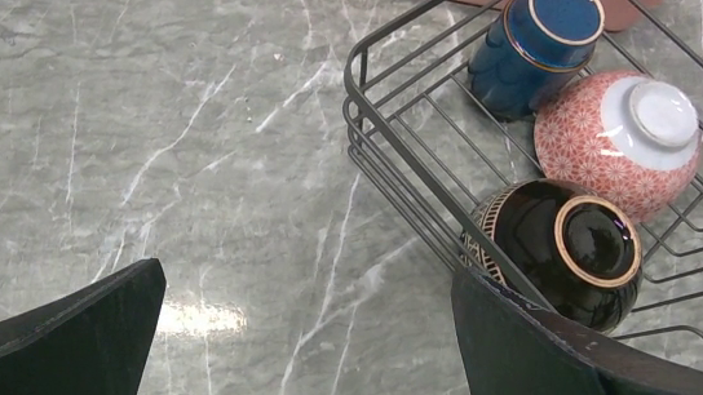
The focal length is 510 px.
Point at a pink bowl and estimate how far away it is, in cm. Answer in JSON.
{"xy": [619, 134], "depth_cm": 32.3}
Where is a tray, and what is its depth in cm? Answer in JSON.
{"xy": [427, 143], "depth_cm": 38.1}
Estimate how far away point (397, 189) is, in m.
0.33
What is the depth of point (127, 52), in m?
0.36
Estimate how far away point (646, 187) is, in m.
0.33
